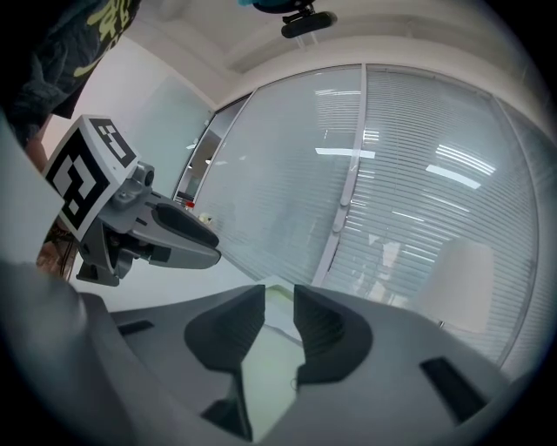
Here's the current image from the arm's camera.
[INFO] the spot at (188, 120) behind the spot at (253, 195) (depth): 0.574 m.
[INFO] which farther the spot at (309, 308) vs the spot at (304, 231): The spot at (304, 231).
[INFO] the spot at (309, 308) distance from the spot at (253, 195): 0.689 m.
[INFO] less depth (the spot at (248, 162) vs the spot at (192, 124)): The spot at (248, 162).
[INFO] the spot at (298, 157) distance to camera: 0.614 m.
[INFO] true distance the spot at (188, 120) to the spot at (304, 231): 2.070 m.
